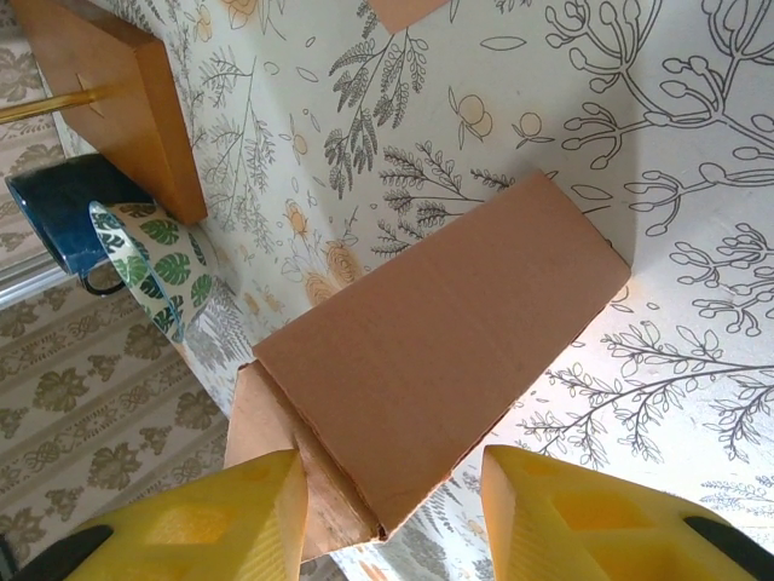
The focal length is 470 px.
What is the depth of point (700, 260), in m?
0.12
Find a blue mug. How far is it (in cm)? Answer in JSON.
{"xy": [55, 194], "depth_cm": 36.2}
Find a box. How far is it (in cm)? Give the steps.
Position in the image: (385, 384)
Edge pixels: (356, 281), (484, 434)
Size in pixels = √((484 - 356)² + (434 - 281)²) = 199 px
True size ≈ 4.1 cm
Distance from the camera = focal length × true size / size in pixels = 470 × 4.1 / 199 = 9.7 cm
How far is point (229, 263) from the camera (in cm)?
36.1
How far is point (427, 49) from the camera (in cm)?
14.5
